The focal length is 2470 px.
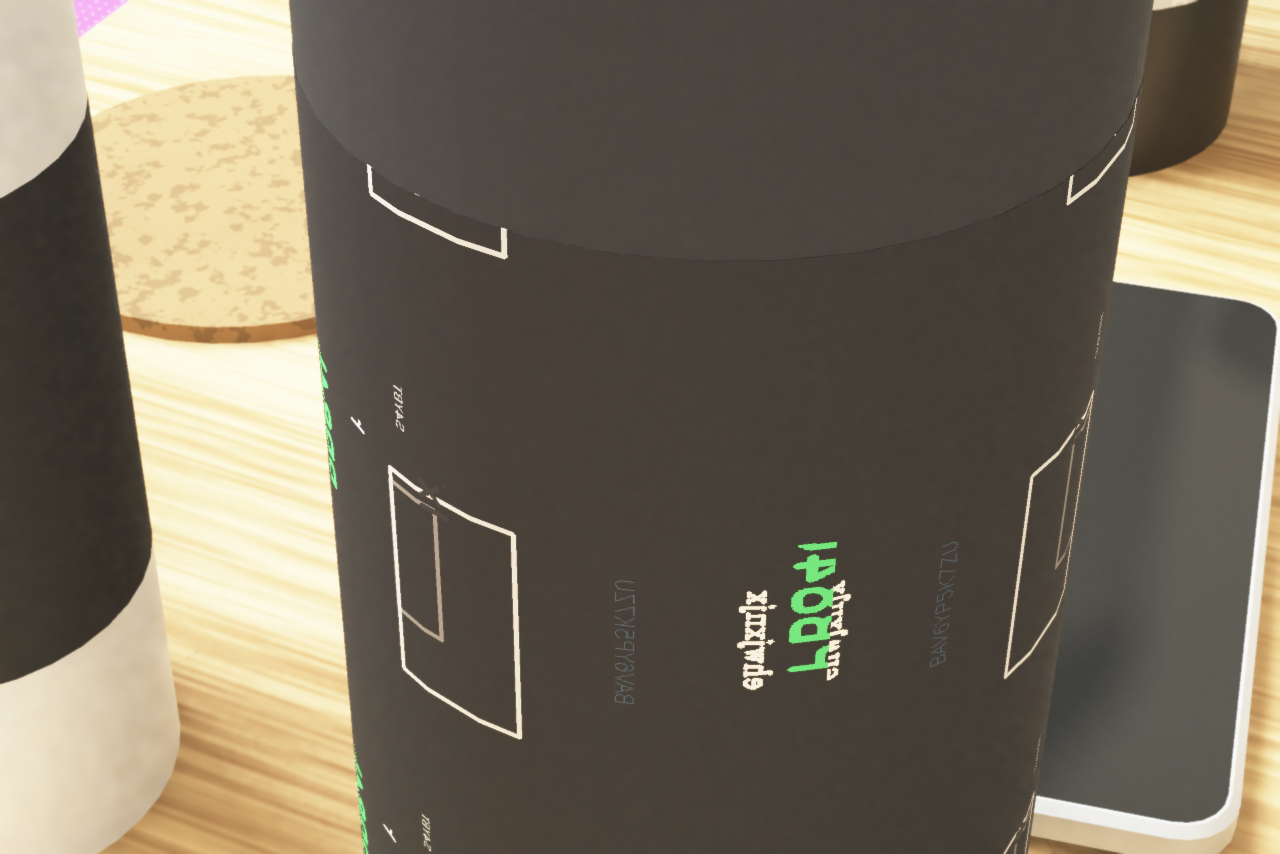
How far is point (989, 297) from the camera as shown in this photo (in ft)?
0.77

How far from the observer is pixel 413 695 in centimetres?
27.6

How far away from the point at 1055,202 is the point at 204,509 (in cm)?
23.8

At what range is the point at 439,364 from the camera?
0.24 metres

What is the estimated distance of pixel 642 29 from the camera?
0.21 metres

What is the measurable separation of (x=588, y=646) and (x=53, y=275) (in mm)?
104

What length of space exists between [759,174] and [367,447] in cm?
6.3

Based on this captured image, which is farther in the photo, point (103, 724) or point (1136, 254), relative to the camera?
point (1136, 254)

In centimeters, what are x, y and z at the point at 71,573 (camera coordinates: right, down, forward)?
(-7.9, 2.0, 34.3)

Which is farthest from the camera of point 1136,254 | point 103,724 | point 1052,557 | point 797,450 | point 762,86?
point 1136,254

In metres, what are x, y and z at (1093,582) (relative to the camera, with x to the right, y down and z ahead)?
(0.076, 0.026, 0.412)

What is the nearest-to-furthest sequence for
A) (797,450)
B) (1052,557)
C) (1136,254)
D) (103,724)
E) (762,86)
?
(762,86), (797,450), (1052,557), (103,724), (1136,254)

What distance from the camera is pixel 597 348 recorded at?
0.23 m

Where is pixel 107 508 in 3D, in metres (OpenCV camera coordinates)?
(-0.074, 0.011, 0.346)

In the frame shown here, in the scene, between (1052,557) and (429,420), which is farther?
(1052,557)

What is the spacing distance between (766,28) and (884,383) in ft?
0.14

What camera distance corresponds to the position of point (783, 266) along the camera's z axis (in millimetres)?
224

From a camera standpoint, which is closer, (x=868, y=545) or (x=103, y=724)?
(x=868, y=545)

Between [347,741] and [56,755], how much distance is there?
5.2 centimetres

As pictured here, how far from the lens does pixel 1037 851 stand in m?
0.38

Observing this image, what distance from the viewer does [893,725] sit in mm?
265

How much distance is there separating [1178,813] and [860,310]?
0.554 feet

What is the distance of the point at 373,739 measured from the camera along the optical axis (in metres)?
0.29
